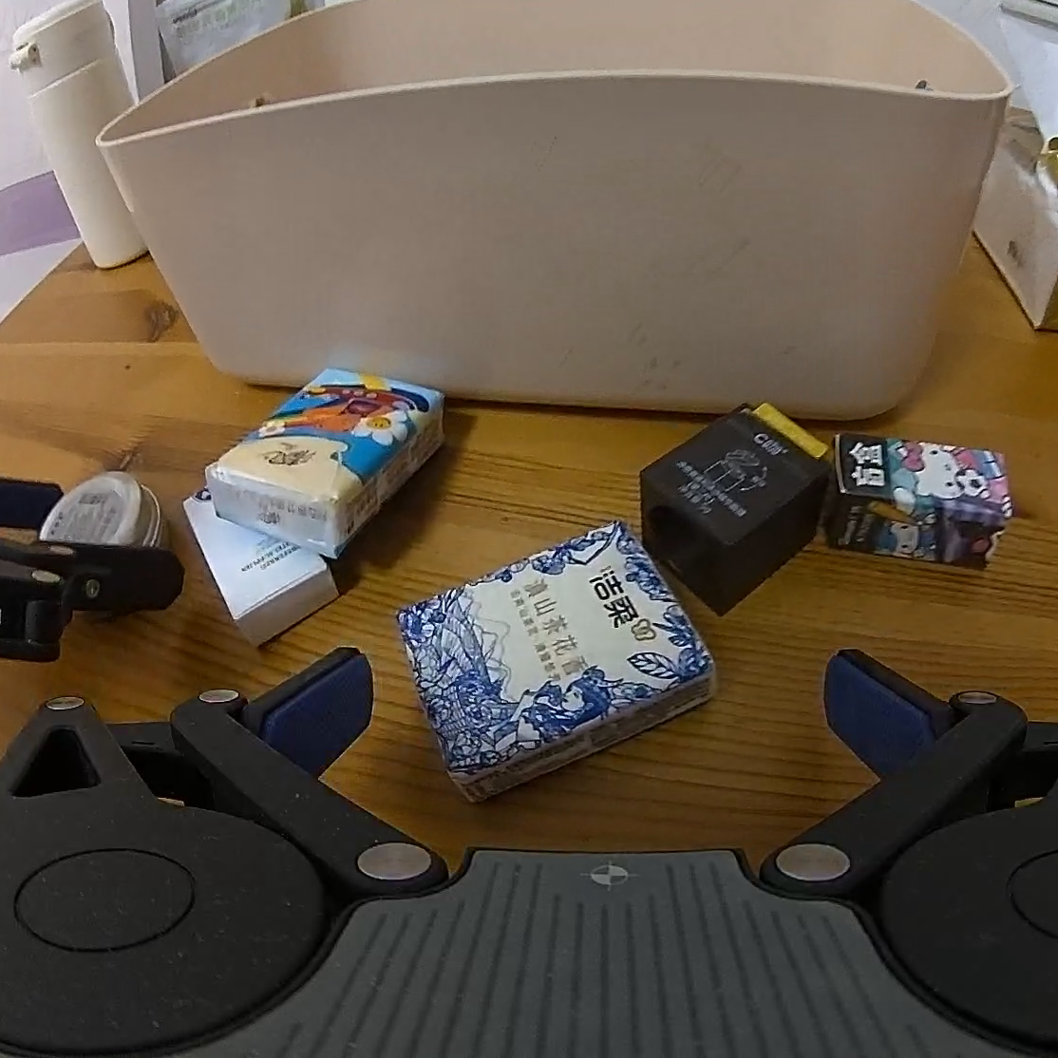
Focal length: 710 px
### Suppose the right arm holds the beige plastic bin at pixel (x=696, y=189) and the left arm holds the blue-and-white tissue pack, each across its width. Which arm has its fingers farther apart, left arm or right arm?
Right arm.

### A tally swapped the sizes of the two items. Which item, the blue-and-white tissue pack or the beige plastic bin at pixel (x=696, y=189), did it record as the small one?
The beige plastic bin.

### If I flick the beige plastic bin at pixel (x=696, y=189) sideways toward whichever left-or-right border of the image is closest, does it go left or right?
Right.

